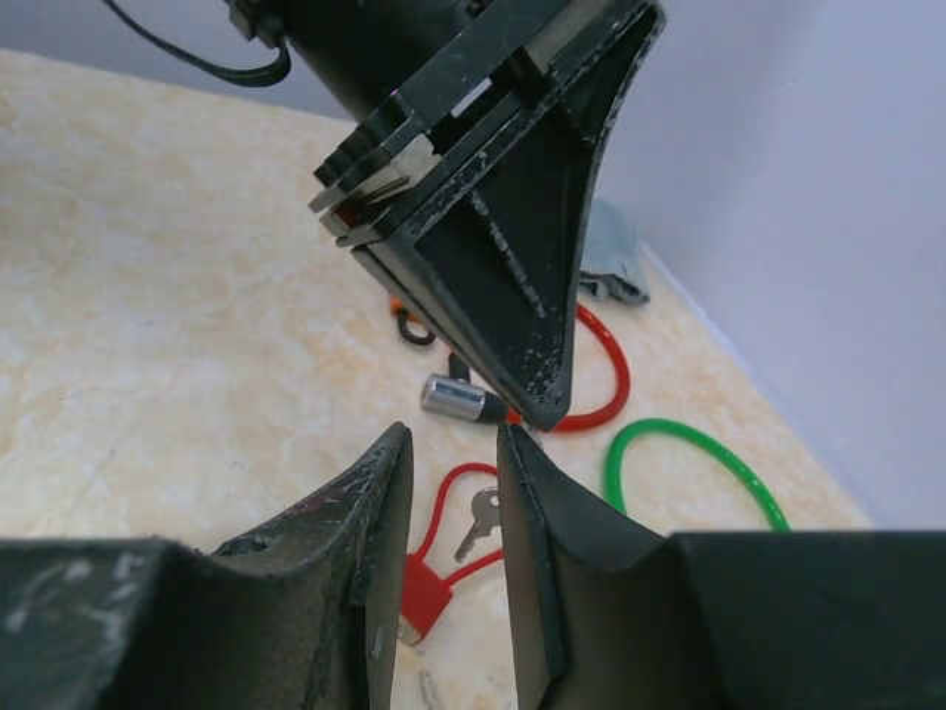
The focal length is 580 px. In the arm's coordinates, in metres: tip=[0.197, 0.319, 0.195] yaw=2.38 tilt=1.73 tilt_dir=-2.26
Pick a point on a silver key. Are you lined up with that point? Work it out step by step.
Silver key: pixel (484, 506)
Spot straight below the gripper: (277, 687)
Gap right in the image ≈ 0.102 m
Gap up in the image ≈ 0.123 m
Image right, in the arm's axes = (cos(yaw), sin(yaw)) = (cos(2.38), sin(2.38)) = (-0.724, 0.690)
Image up, in the arm's axes = (-sin(yaw), cos(yaw)) = (-0.690, -0.724)
Move = gap right × image right + gap up × image up = 0.102 × (-0.724, 0.690) + 0.123 × (-0.690, -0.724) = (-0.159, -0.019) m
Goal = tip + move = (0.197, 0.319) + (-0.159, -0.019) = (0.038, 0.300) m
Length of the move = √((-0.159)² + (-0.019)²) = 0.160 m
Lined up (within 0.02 m)? 0.160 ≥ 0.02, so no
